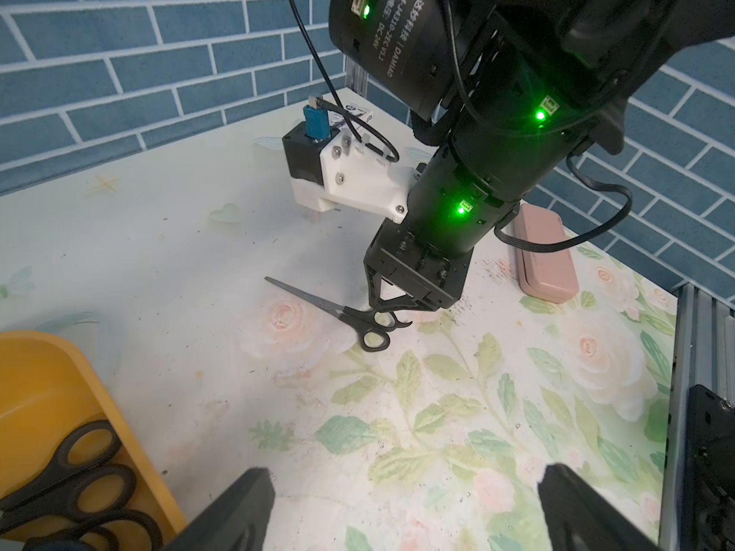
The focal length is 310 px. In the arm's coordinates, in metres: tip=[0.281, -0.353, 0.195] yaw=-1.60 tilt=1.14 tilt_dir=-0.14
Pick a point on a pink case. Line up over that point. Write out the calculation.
Pink case: at (548, 278)
Where the gripper would land: (349, 516)
Gap right in the picture ≈ 0.220 m
Gap up in the picture ≈ 0.232 m
Picture right, in the arm's axes = (cos(yaw), sin(yaw)) = (cos(-1.60), sin(-1.60)) = (-0.029, -1.000)
Picture up, in the arm's axes = (-sin(yaw), cos(yaw)) = (1.000, -0.029)
Move = gap right · picture right + gap up · picture up = 0.220 · (-0.029, -1.000) + 0.232 · (1.000, -0.029) = (0.226, -0.227) m
New position = tip + move = (0.281, -0.353) + (0.226, -0.227) = (0.507, -0.580) m
Length of the move = √(0.226² + (-0.227)²) = 0.320 m
Already lined up (within 0.02 m)? 0.320 ≥ 0.02, so no
